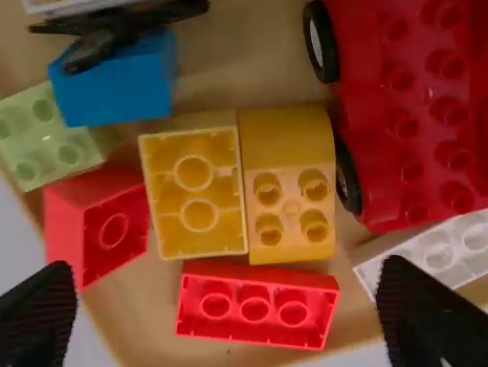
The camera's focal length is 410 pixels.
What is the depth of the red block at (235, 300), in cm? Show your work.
Actual span: about 6.5 cm
Endpoints: (179, 294), (335, 311)
Span in the image = sqrt((335 - 179)^2 + (311 - 294)^2) = 157 px
Depth = focal length * actual span / span in the image = 410 * 6.5 / 157 = 17.0 cm
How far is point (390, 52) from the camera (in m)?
0.124
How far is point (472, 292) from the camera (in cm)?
17.7
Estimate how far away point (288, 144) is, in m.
0.142
